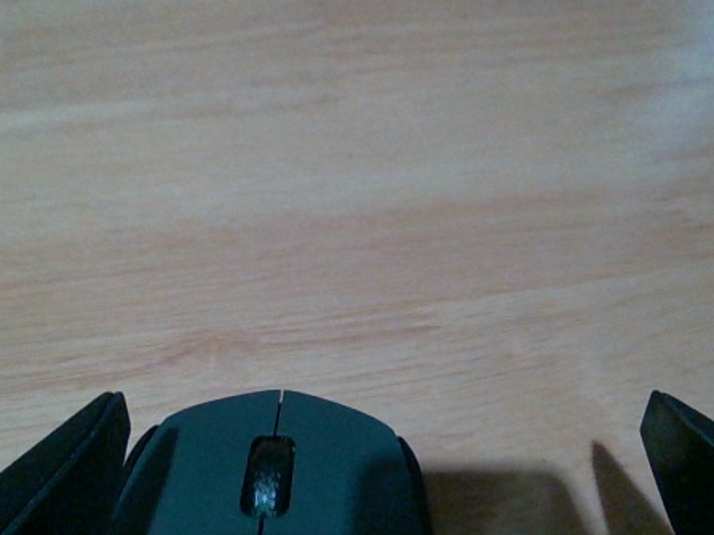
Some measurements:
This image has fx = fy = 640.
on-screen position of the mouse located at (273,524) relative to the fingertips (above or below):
below
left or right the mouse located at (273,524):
left
